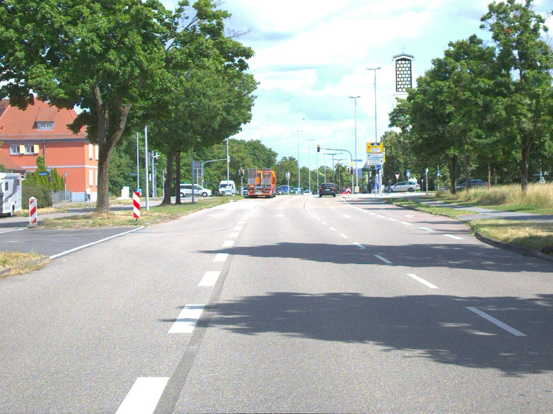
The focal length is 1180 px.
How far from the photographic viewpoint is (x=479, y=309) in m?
15.7

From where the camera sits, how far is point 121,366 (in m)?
10.6

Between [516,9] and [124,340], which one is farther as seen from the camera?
[516,9]

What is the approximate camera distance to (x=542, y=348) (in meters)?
11.9

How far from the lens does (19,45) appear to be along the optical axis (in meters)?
48.1

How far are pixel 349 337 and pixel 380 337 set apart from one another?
35cm

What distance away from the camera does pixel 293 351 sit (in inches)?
451

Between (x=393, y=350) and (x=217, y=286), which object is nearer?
(x=393, y=350)

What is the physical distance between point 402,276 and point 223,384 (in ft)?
41.2

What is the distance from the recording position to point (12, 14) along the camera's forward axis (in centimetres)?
4761

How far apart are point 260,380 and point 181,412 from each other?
4.64 feet

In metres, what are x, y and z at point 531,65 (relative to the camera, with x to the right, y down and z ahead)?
(16.14, -8.92, 75.06)

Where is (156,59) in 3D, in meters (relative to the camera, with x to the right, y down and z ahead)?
(-4.83, -5.90, 47.66)

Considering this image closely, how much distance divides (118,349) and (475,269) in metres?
12.9

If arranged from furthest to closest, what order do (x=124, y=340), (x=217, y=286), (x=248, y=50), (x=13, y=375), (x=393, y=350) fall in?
(x=248, y=50) → (x=217, y=286) → (x=124, y=340) → (x=393, y=350) → (x=13, y=375)

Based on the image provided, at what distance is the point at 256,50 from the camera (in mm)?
51861

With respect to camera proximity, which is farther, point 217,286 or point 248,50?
point 248,50

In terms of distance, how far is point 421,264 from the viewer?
24.5 m

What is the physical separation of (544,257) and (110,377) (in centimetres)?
1845

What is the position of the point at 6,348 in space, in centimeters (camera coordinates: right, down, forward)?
(-267, 139, 1169)

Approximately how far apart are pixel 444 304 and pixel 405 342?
4.20 m

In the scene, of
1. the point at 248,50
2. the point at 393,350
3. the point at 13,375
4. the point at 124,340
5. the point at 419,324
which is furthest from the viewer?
the point at 248,50

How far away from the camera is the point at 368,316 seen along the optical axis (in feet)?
48.4
